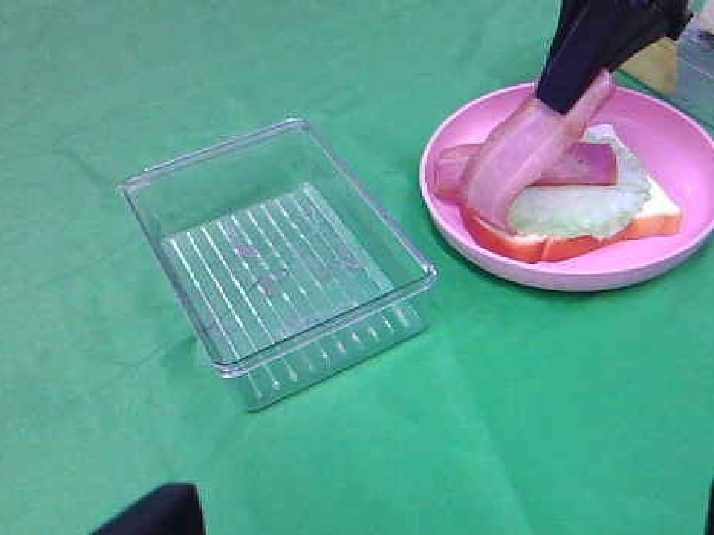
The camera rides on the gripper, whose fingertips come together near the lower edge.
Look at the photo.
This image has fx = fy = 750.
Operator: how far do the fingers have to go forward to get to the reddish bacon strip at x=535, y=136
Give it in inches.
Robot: 14.7 in
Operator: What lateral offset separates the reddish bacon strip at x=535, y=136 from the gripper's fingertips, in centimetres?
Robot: 5.6 cm to the right
